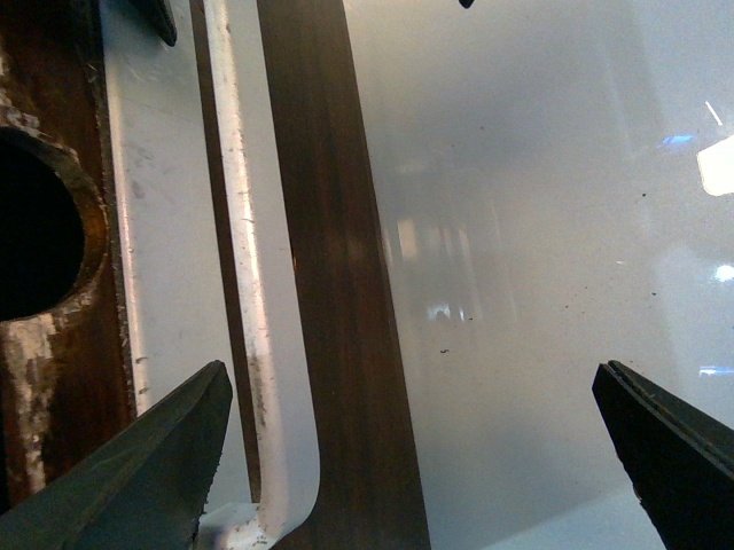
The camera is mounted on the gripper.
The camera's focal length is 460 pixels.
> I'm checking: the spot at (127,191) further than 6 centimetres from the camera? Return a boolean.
True
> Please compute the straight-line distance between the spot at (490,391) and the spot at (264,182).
18.7 centimetres
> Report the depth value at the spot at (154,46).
11.9 centimetres
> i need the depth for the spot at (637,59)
21.7 centimetres
